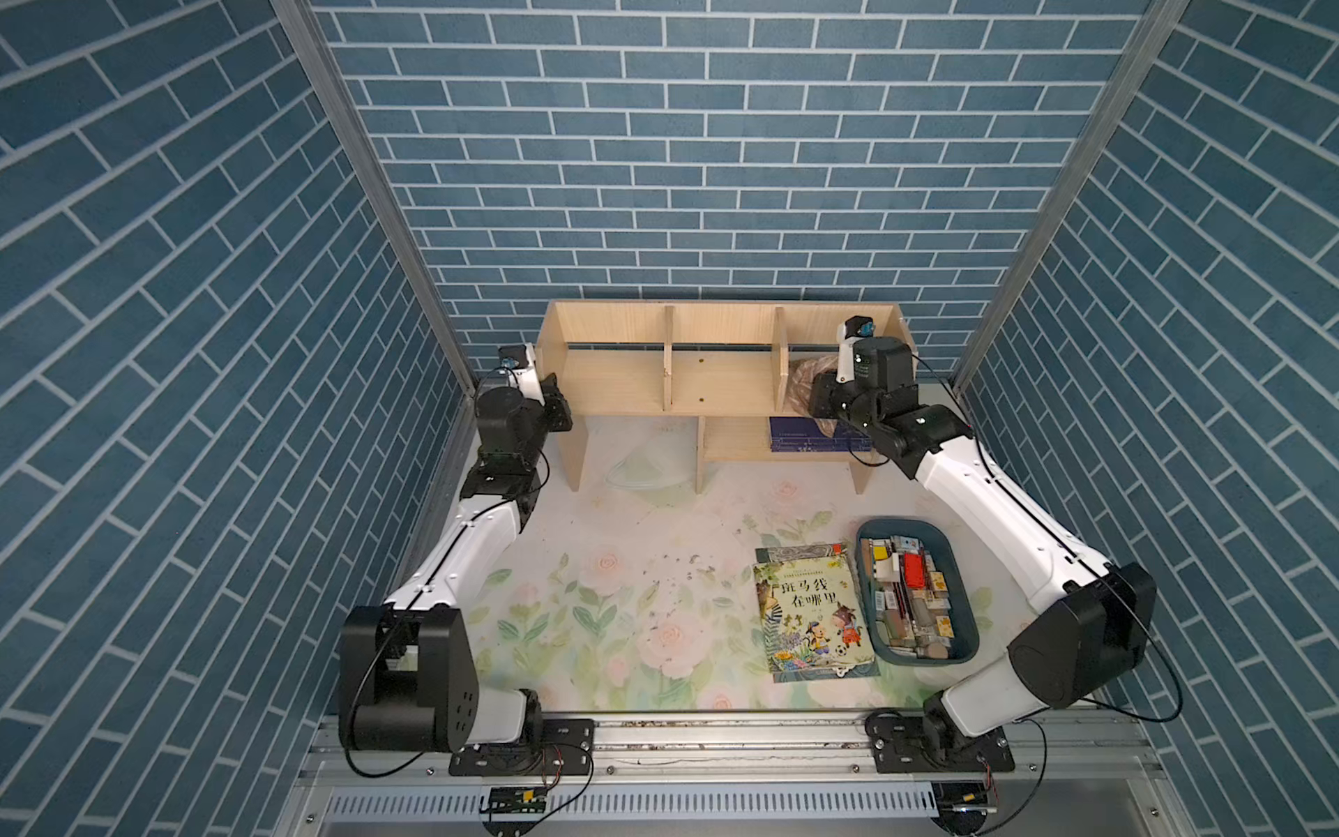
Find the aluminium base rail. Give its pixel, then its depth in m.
(1114, 739), 0.774 m
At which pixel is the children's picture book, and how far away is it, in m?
(815, 623), 0.860 m
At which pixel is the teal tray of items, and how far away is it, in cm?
(920, 608), 86.1 cm
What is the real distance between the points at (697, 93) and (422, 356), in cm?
72.7
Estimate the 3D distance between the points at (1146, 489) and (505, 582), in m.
1.034
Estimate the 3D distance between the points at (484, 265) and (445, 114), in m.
0.269
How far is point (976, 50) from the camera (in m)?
0.754
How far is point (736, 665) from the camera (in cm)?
83.0
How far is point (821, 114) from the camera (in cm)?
81.4
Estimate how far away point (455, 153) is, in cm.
86.5
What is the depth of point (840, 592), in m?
0.895
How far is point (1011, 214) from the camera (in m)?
0.951
